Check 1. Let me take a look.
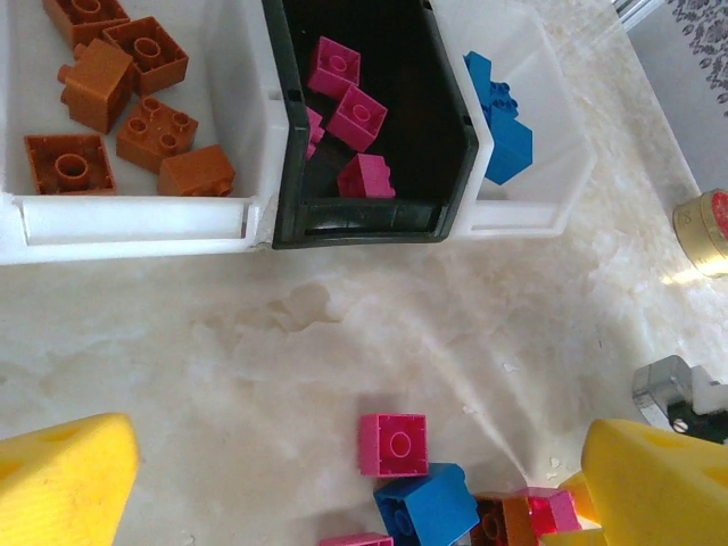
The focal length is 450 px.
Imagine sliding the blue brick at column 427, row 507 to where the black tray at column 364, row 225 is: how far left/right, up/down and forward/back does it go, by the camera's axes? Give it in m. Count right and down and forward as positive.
(-0.031, -0.146, 0.037)
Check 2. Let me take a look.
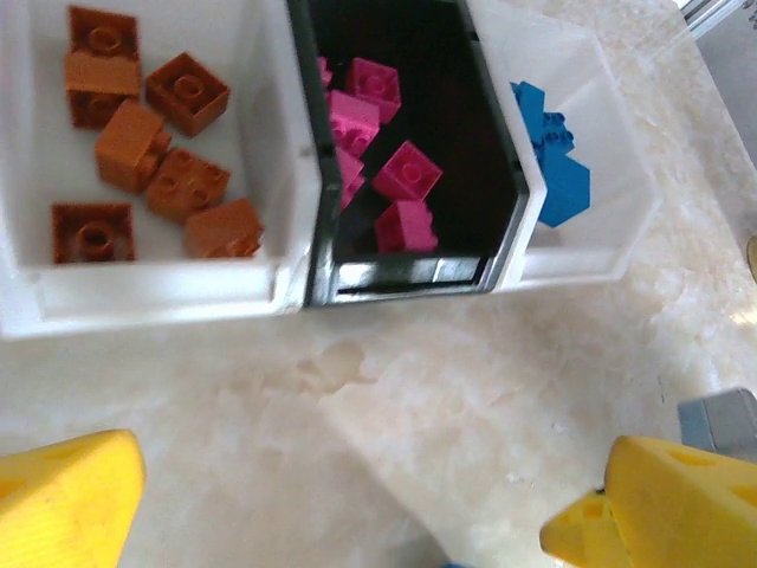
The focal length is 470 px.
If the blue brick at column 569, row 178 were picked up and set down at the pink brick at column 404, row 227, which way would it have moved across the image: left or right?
left
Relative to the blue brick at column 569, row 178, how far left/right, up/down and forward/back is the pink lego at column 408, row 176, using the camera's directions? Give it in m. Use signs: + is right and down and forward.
(-0.101, -0.002, 0.006)
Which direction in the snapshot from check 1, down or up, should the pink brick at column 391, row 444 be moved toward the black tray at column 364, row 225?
up
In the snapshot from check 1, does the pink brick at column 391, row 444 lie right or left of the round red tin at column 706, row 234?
left
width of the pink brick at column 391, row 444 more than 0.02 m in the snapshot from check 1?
Yes.
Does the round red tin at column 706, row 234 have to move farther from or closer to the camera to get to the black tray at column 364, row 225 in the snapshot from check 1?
closer
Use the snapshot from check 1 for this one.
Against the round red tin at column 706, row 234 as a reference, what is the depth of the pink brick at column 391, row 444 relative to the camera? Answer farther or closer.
closer
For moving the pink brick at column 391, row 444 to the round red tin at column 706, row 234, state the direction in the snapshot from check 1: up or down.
up
